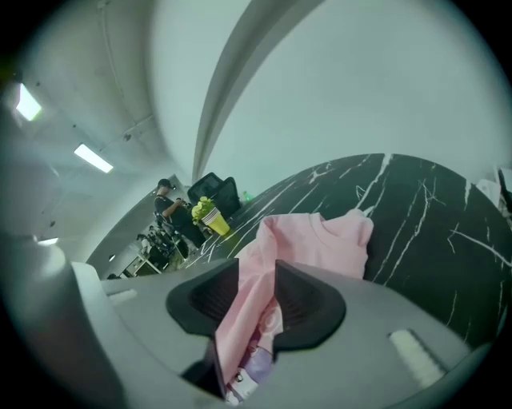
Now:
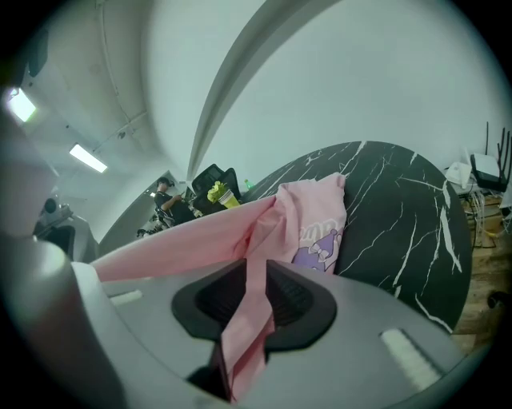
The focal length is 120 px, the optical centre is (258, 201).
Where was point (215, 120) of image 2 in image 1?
[217, 124]
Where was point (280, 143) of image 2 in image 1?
[283, 151]
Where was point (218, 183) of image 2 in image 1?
[204, 199]
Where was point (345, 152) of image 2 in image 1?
[363, 168]
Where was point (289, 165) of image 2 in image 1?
[290, 180]
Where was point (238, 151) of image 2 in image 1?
[240, 158]
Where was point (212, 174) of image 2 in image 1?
[209, 183]
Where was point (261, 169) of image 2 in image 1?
[263, 179]
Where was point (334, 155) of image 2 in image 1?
[348, 172]
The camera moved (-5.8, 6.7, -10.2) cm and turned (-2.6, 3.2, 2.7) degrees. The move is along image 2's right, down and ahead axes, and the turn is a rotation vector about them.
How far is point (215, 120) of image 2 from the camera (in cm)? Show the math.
Same point in image 1: (217, 124)
Lens distortion: too large to triangulate
Estimated depth ≈ 113.2 cm
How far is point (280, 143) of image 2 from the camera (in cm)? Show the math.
Same point in image 1: (283, 151)
Lens distortion: small
Corrected for the turn = (283, 151) rotated by (2.6, -3.2, -2.7) degrees = (274, 144)
Disparity in x = 274 - 280 = -6 px, too small to triangulate
Estimated depth ≈ 91.0 cm
